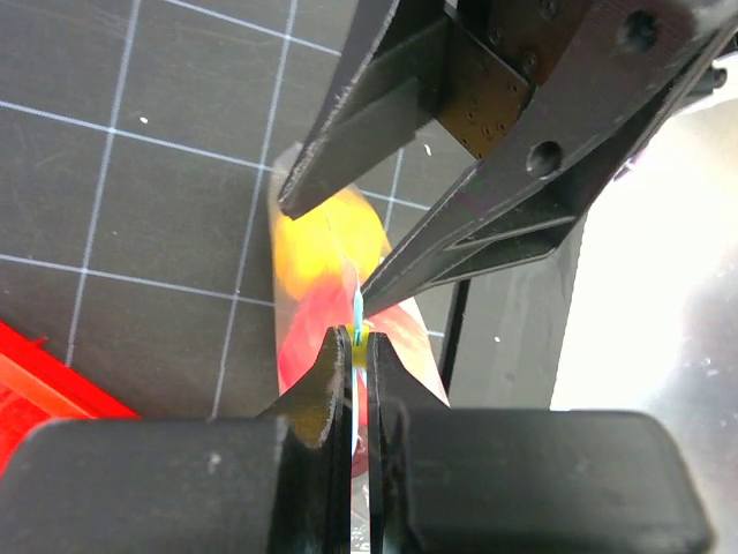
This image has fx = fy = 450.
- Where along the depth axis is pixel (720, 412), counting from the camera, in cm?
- 48.0 cm
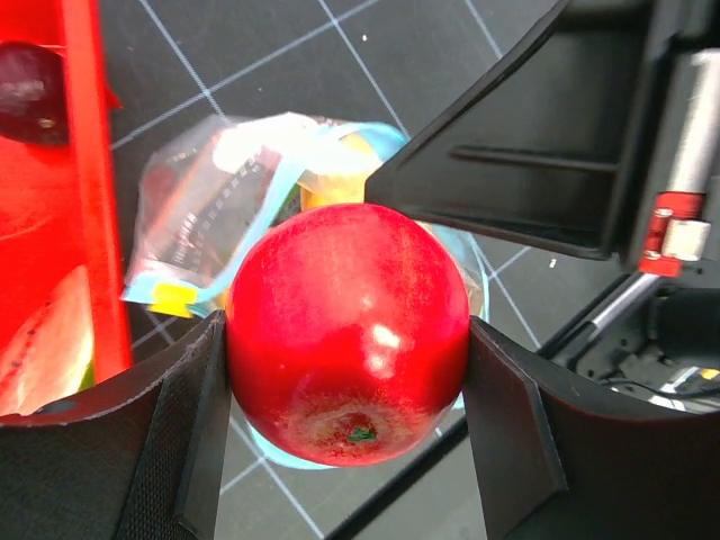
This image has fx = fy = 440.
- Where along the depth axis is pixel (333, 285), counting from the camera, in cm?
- 10.8 cm
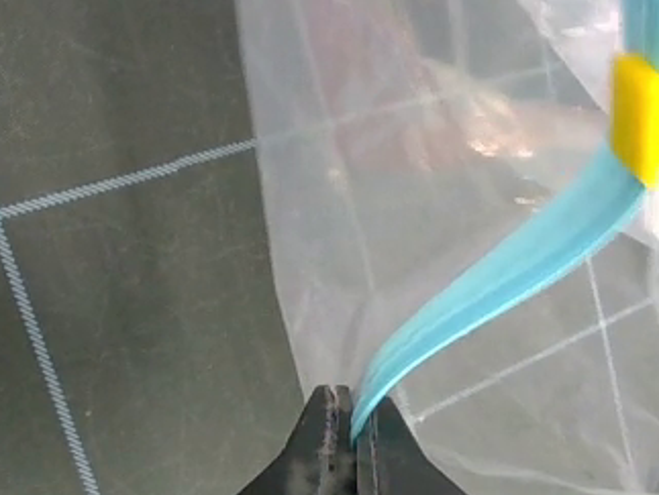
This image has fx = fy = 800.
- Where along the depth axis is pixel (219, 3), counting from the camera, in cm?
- 25.4 cm
